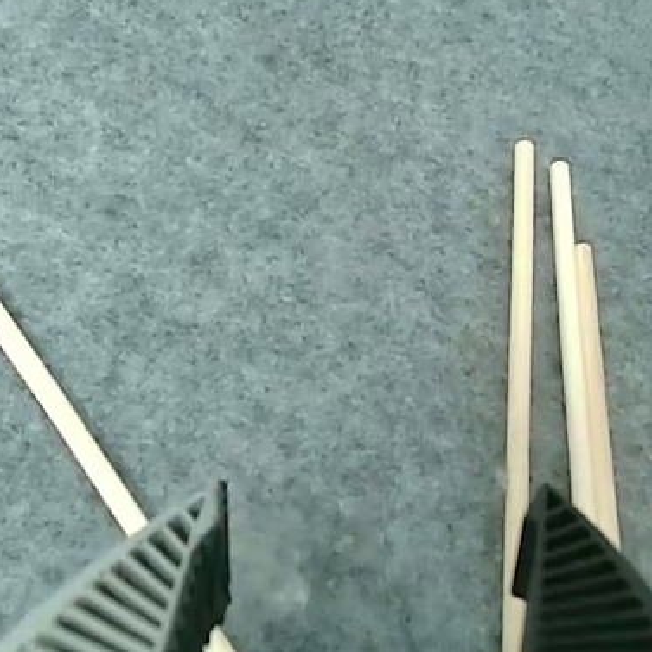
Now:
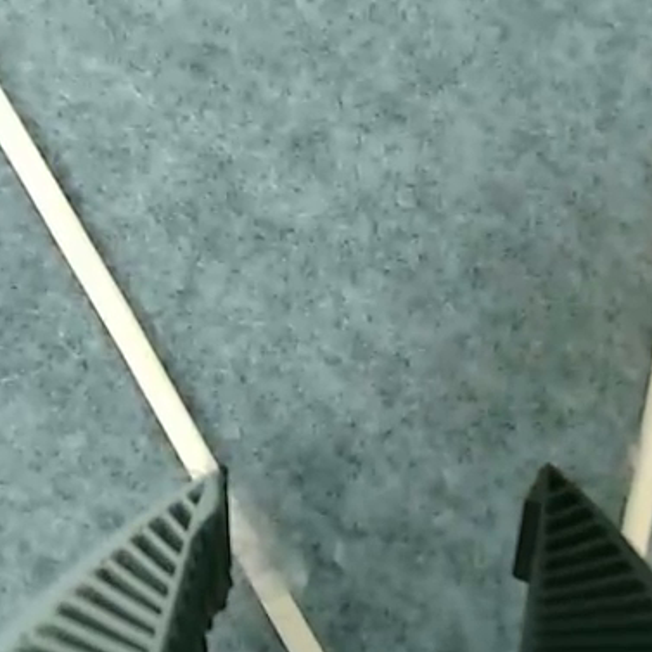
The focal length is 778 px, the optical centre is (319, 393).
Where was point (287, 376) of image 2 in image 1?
[201, 440]
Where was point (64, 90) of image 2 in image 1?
[6, 236]
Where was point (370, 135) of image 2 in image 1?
[254, 251]
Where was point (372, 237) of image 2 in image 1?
[263, 326]
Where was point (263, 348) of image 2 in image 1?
[178, 419]
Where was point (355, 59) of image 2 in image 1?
[236, 198]
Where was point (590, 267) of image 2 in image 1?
[444, 335]
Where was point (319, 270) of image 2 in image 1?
[220, 355]
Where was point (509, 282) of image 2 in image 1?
[379, 352]
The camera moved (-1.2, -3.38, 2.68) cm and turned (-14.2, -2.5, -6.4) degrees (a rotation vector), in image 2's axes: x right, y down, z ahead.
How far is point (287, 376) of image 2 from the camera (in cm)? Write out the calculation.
In image 1: (201, 440)
Lens distortion: small
Corrected for the turn = (201, 440) rotated by (14.2, 2.5, 6.4) degrees = (240, 234)
Shift in y = 234 - 376 = -142 px
Pixels from centre = 234 - 393 = -159 px
Depth = (focal length · move down - pixels from centre · move ahead) / shift = (778 · (-3.38) - (-159) · 2.68) / (-142) = (-2629.64 - (-426.12)) / (-142) = -2203.52 / (-142) = 15.5 cm
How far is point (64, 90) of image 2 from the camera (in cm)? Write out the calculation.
In image 1: (6, 236)
Lens distortion: small
Corrected for the turn = (6, 236) rotated by (14.2, 2.5, 6.4) degrees = (50, -11)
Shift in y = -11 - 90 = -101 px
Pixels from centre = -11 - 393 = -404 px
Depth = (focal length · move down - pixels from centre · move ahead) / shift = (778 · (-3.38) - (-404) · 2.68) / (-101) = (-2629.64 - (-1082.72)) / (-101) = -1546.92 / (-101) = 15.3 cm
